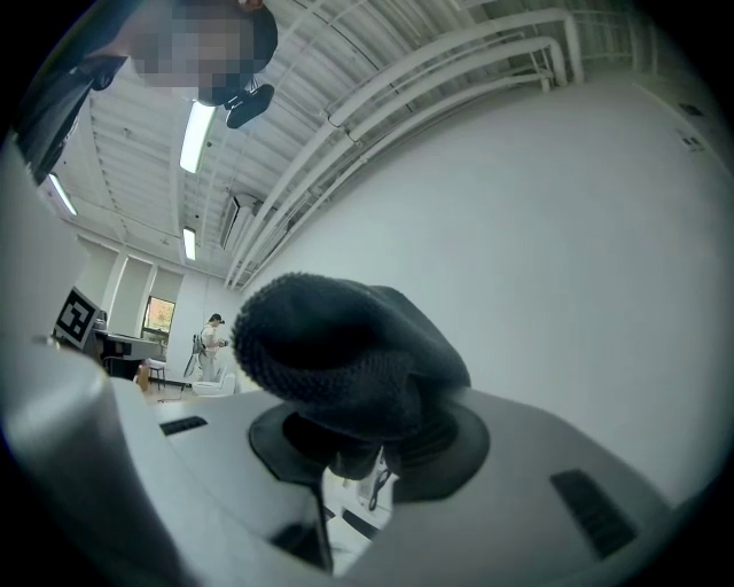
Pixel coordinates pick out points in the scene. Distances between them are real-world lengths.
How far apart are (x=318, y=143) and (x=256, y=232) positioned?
143.5 centimetres

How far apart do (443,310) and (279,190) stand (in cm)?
161.1

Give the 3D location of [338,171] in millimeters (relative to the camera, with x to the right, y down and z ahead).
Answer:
(-272, -998, 1291)

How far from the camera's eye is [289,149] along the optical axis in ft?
4.16

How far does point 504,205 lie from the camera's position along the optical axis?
55.0 cm

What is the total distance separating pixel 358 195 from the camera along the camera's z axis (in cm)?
126.1

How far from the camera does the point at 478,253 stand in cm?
58.5

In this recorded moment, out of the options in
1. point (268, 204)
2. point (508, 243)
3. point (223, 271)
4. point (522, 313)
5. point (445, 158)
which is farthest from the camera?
point (223, 271)

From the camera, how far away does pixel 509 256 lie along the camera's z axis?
0.51 meters

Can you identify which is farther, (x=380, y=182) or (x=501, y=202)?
(x=380, y=182)

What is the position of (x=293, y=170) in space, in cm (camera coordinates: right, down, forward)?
(-62.0, -94.8, 115.5)

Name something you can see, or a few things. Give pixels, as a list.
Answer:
- cloth [343, 355]

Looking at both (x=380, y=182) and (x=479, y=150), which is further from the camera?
(x=380, y=182)

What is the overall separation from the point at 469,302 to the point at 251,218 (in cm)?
227.4

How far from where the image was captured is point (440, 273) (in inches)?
26.36

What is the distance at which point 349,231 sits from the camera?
3.923 ft

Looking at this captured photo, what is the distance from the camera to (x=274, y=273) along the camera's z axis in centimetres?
215.0

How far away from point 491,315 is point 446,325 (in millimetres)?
159
